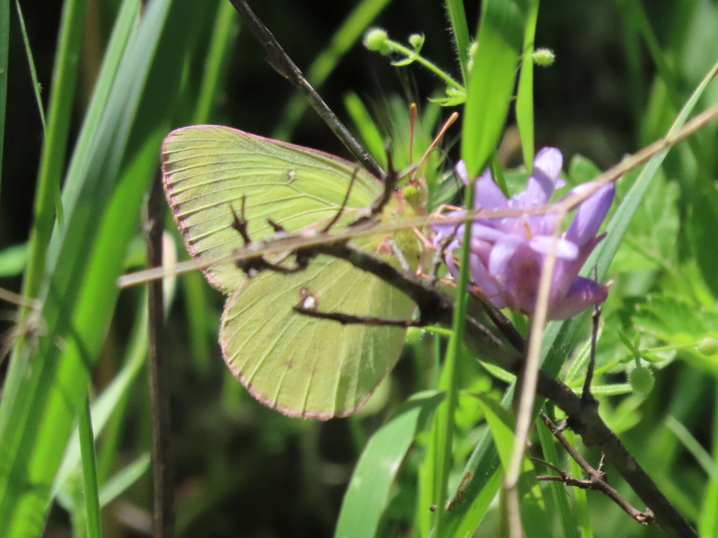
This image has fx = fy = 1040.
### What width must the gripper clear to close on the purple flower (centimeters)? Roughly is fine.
2cm

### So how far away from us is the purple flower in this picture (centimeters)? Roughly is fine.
11cm

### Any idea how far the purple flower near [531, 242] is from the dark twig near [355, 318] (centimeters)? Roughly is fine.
2cm

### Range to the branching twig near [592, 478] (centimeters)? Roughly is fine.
12cm

